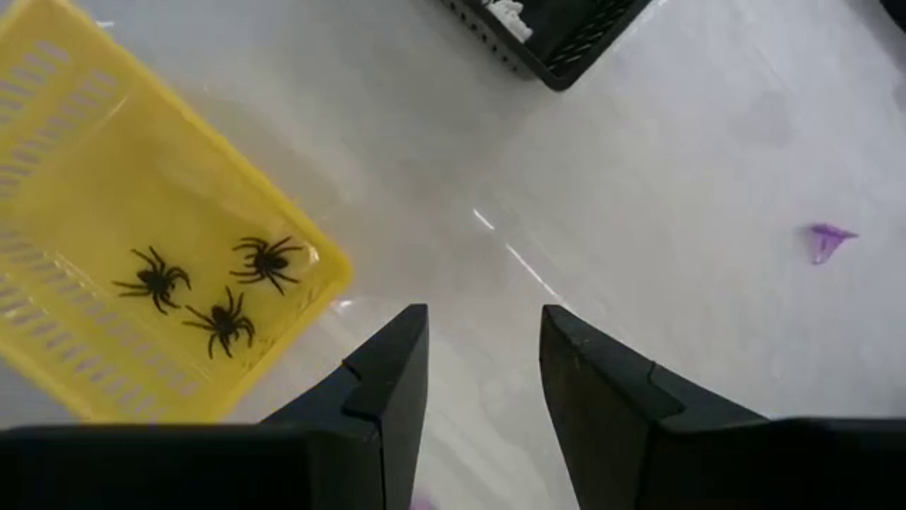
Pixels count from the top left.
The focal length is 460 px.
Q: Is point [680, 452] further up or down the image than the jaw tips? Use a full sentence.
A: In the image, point [680, 452] appears further down.
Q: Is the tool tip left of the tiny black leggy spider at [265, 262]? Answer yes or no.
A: no
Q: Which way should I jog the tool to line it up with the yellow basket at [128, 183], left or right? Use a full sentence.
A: The yellow basket at [128, 183] lies to the gripper's left.
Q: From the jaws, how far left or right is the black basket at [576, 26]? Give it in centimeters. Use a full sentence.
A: Measured sideways from the fingers, the position of the black basket at [576, 26] is 5.4 centimeters right.
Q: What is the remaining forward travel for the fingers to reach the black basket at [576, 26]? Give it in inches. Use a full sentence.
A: The along-axis distance from the fingertips to the black basket at [576, 26] works out to 6.5 inches.
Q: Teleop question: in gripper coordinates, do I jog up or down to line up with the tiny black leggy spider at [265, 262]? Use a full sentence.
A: In the gripper's own frame, the vertical direction toward the tiny black leggy spider at [265, 262] is down.
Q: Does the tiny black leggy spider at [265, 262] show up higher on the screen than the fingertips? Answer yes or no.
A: Yes.
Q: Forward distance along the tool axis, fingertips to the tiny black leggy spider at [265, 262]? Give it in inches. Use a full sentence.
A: The tiny black leggy spider at [265, 262] lies ahead of the gripper tips, along the gripper axis, by 4.5 inches.
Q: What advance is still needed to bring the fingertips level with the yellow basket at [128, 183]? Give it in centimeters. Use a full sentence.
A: In the gripper's forward direction, the gap from the tips to the yellow basket at [128, 183] measures 12.1 centimeters.
